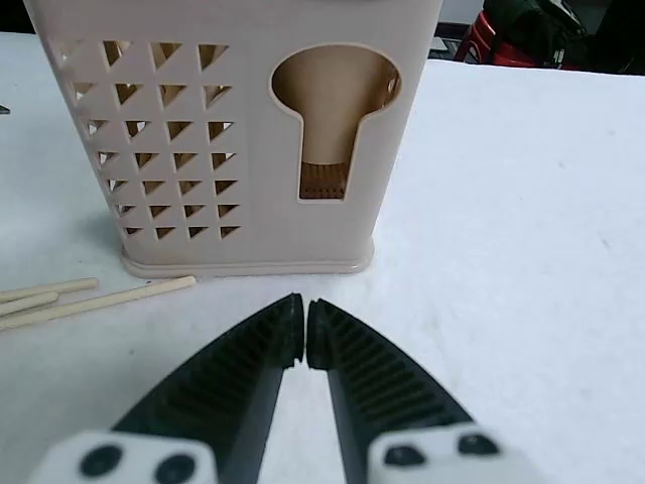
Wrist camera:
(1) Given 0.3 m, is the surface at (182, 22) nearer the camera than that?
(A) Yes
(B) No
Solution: (A)
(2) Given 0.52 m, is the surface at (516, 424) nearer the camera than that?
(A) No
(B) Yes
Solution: (B)
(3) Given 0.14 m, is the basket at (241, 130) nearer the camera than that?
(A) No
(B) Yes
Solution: (A)
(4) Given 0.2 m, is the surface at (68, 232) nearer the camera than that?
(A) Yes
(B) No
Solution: (B)
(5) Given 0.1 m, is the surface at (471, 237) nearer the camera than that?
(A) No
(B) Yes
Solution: (A)
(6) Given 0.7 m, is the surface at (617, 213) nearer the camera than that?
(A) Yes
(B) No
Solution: (A)
